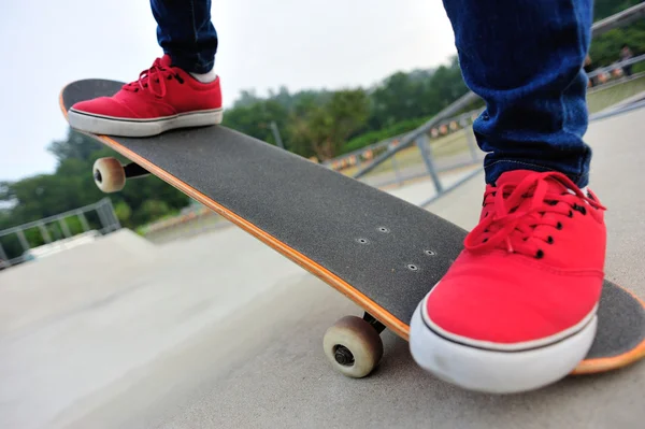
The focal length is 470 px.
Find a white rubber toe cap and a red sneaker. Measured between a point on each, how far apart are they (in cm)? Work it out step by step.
White rubber toe cap: at (498, 362), depth ≈ 25.2 cm
Red sneaker: at (517, 288), depth ≈ 27.6 cm
Offset in the image plane ≈ 4.2 cm
Depth offset = 27.6 − 25.2 = 2.4 cm
Distance = √(offset in the image plane² + depth offset²) = √(4.2² + 2.4²) = 4.8 cm
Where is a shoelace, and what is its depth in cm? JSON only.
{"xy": [527, 215], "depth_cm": 30.6}
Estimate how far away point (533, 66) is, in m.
0.303
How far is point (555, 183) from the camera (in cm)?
31.9
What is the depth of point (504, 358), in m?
0.253
